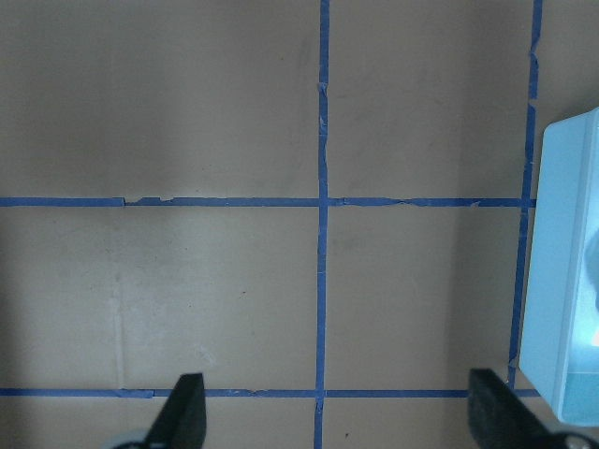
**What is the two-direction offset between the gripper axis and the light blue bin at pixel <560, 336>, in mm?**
right: 251 mm, then down: 87 mm

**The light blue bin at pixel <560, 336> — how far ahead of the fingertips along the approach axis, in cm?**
27.5 cm

